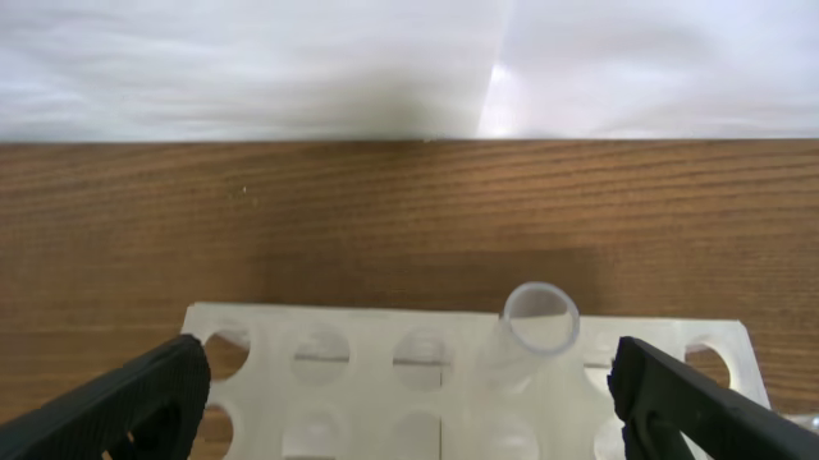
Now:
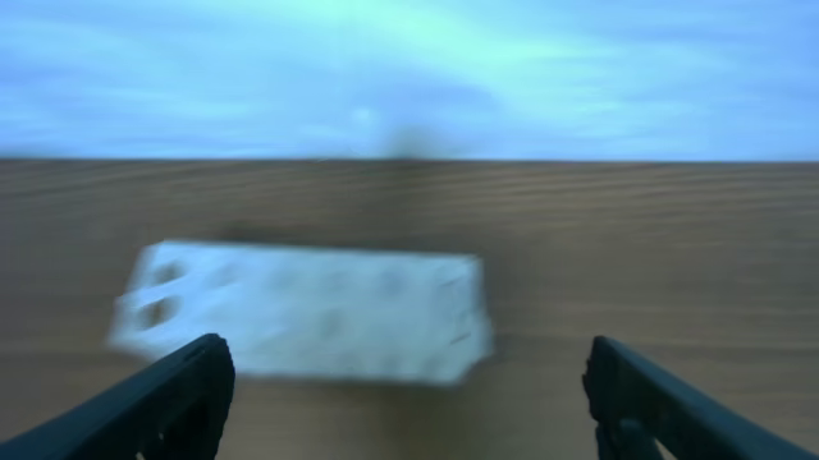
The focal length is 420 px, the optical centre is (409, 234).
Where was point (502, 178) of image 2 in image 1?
[680, 164]
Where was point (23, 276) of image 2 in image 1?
[48, 302]
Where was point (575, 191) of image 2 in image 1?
[787, 181]
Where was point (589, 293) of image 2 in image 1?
out of view
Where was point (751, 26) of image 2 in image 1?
out of view
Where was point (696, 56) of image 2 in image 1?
out of view
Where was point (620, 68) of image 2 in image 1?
out of view
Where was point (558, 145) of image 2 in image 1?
[766, 116]
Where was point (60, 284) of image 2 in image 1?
[96, 314]
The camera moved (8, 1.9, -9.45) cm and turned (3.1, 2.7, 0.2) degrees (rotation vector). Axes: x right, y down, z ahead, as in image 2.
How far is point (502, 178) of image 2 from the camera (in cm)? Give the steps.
Match in image 1: (680, 164)
Lens distortion: small
Corrected for the turn = (680, 164) rotated by (-3.1, -2.7, -0.2) degrees = (651, 188)
Parallax in x = 651 - 502 = 149 px
Pixels from centre = 651 - 409 = 242 px
Depth = (focal length · move right - pixels from centre · move ahead) / parallax = (420 · 8 - 242 · (-9.45)) / 149 = (3360 - (-2286.9)) / 149 = 5646.9 / 149 = 37.9 cm
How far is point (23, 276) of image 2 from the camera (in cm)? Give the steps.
Match in image 1: (48, 302)
Lens distortion: small
Corrected for the turn = (48, 302) rotated by (-3.1, -2.7, -0.2) degrees = (8, 330)
Parallax in y = 330 - 276 = 54 px
Pixels from centre = 330 - 234 = 96 px
Depth = (focal length · move down - pixels from centre · move ahead) / parallax = (420 · 1.9 - 96 · (-9.45)) / 54 = (798 - (-907.2)) / 54 = 1705.2 / 54 = 31.6 cm
